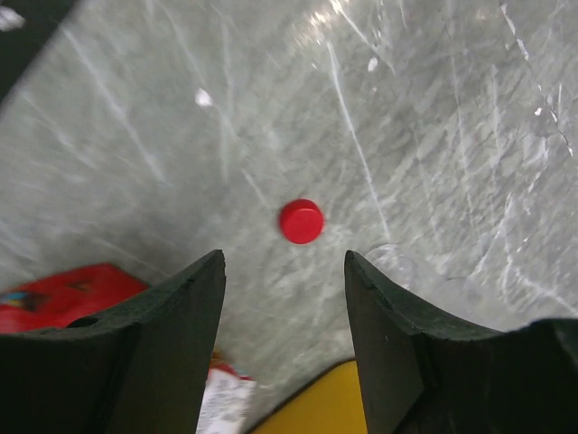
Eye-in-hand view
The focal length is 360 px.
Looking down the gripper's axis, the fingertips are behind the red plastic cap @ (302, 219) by 0.08 meters.
